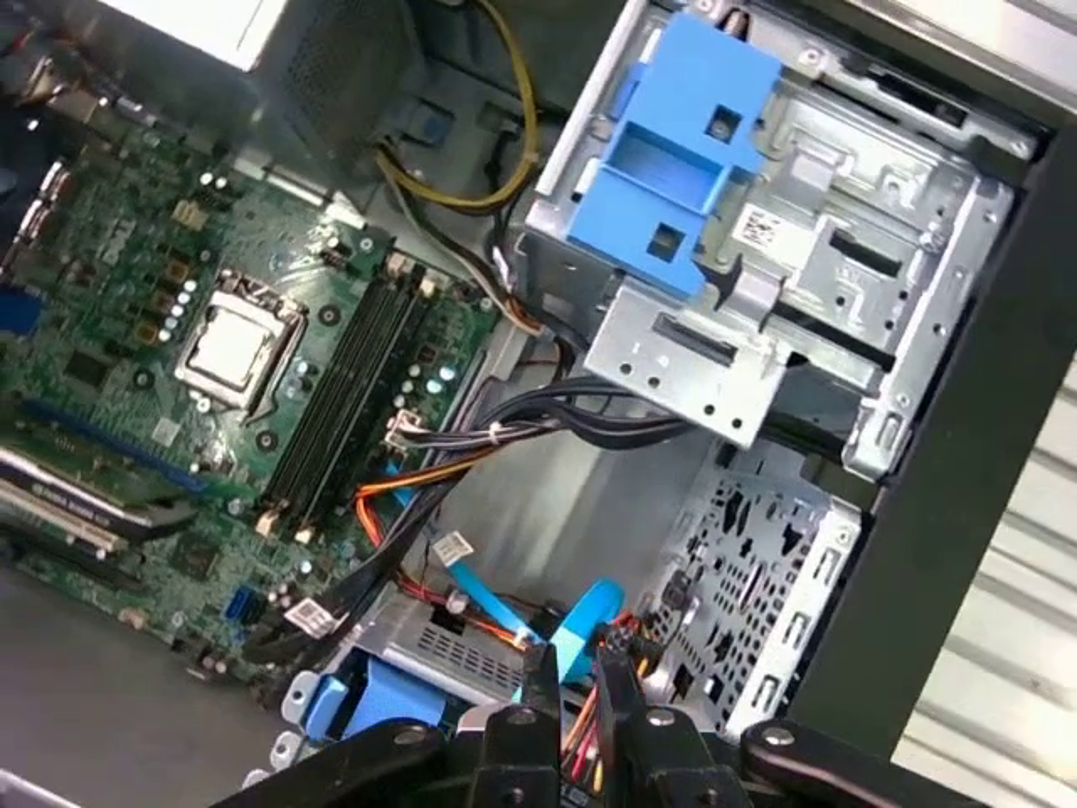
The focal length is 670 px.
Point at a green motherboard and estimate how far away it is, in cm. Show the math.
Pixel: (222, 352)
Edges: (72, 597), (302, 199)
Size in pixels = √((302 − 72)² + (597 − 199)²) = 460 px
Actual size ≈ 24.7 cm
Distance from the camera = focal length × actual size / size in pixels = 670 × 24.7 / 460 = 36.0 cm
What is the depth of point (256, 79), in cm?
22.6
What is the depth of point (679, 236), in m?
0.211
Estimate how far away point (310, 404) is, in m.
0.351
